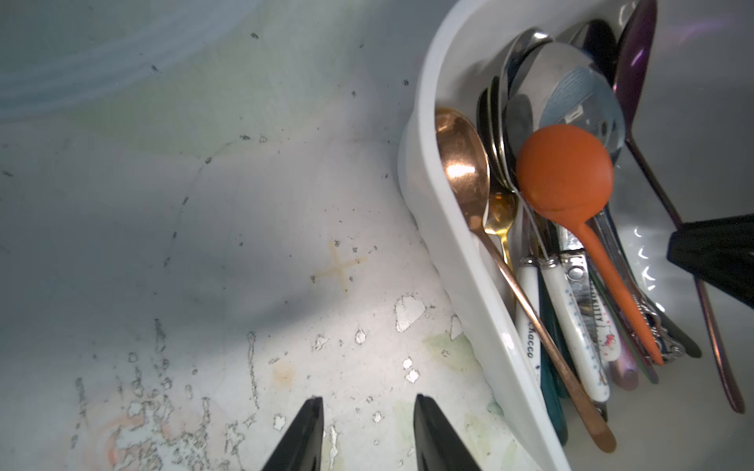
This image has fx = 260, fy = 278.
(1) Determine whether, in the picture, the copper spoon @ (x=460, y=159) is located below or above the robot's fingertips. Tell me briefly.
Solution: The copper spoon @ (x=460, y=159) appears above the robot's fingertips in the picture.
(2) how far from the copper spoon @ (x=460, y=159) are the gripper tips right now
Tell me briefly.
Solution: Roughly 10.0 cm.
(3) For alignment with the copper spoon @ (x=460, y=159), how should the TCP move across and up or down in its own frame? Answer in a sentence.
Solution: It's 4.1 cm right and 6.6 cm up in the gripper's frame.
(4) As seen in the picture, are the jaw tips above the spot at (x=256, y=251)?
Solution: No.
